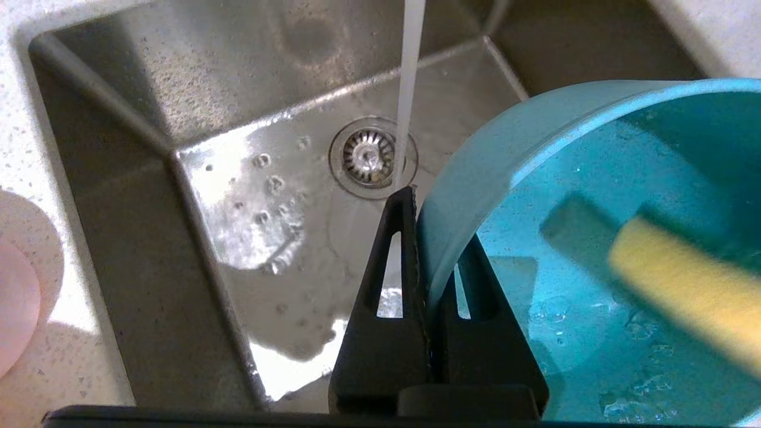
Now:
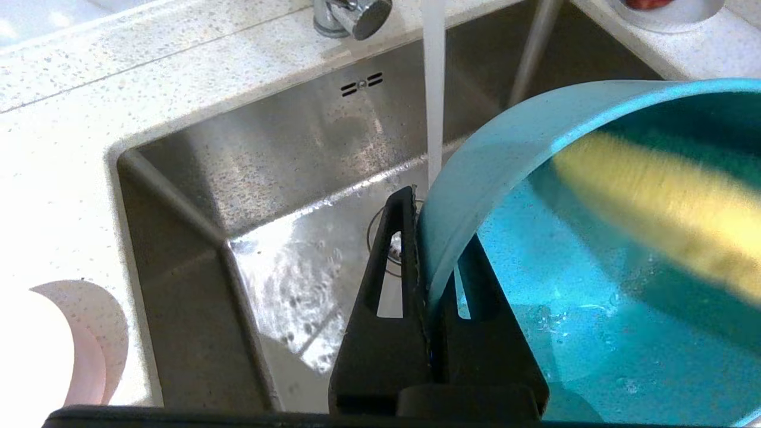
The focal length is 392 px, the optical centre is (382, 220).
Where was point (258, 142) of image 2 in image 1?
[207, 39]
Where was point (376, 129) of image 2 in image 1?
[343, 36]
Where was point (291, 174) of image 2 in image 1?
[247, 80]
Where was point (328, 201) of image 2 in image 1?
[288, 113]
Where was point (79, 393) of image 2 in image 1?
[10, 312]
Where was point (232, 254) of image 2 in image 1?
[182, 166]
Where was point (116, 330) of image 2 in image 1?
[48, 246]
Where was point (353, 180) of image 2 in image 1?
[316, 92]
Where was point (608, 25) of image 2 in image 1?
out of view
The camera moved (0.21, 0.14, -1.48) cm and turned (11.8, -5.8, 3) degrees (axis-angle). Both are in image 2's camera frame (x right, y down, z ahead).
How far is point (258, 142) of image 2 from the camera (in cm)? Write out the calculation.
In image 1: (207, 39)
Lens distortion: small
Corrected for the turn = (207, 39) rotated by (-11.8, 5.8, -3) degrees = (256, 142)
Disparity in x = 256 - 258 = -2 px, too small to triangulate
Estimated depth ≈ 42.2 cm
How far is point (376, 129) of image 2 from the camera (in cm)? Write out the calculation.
In image 1: (343, 36)
Lens distortion: small
Corrected for the turn = (343, 36) rotated by (-11.8, 5.8, -3) degrees = (377, 129)
Disparity in x = 377 - 376 = 1 px, too small to triangulate
Estimated depth ≈ 49.0 cm
